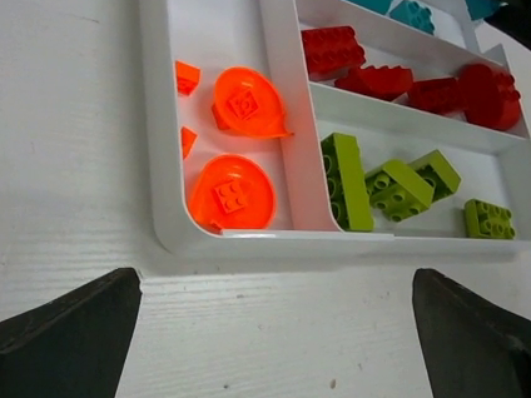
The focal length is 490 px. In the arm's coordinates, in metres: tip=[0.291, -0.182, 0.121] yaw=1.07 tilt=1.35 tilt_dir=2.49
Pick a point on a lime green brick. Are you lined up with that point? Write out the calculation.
Lime green brick: pixel (341, 149)
Going straight down, the gripper lands at: (157, 340)
Offset right in the picture: about 0.088 m
Offset up in the picture: about 0.120 m
Picture right, in the arm's axes = (cos(yaw), sin(yaw)) = (cos(1.07), sin(1.07)) = (0.480, 0.877)
Picture up, in the arm's axes = (-sin(yaw), cos(yaw)) = (-0.877, 0.480)
Move = offset right * picture right + offset up * picture up = 0.088 * (0.480, 0.877) + 0.120 * (-0.877, 0.480) = (-0.063, 0.135) m
Goal = tip + move = (0.291, -0.182) + (-0.063, 0.135) = (0.228, -0.047) m
Length of the move = sqrt((-0.063)^2 + 0.135^2) = 0.149 m
Lined up (within 0.02 m)? 0.149 >= 0.02, so no
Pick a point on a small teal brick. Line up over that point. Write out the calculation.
Small teal brick: pixel (411, 13)
Going straight down, the gripper lands at: (157, 340)
Offset right in the picture: about 0.182 m
Offset up in the picture: about 0.298 m
Picture right, in the arm's axes = (cos(yaw), sin(yaw)) = (cos(1.07), sin(1.07)) = (0.480, 0.877)
Picture up, in the arm's axes = (-sin(yaw), cos(yaw)) = (-0.877, 0.480)
Move = offset right * picture right + offset up * picture up = 0.182 * (0.480, 0.877) + 0.298 * (-0.877, 0.480) = (-0.174, 0.303) m
Goal = tip + move = (0.291, -0.182) + (-0.174, 0.303) = (0.117, 0.121) m
Length of the move = sqrt((-0.174)^2 + 0.303^2) = 0.349 m
Lined up to begin with (within 0.02 m)? 0.349 >= 0.02, so no
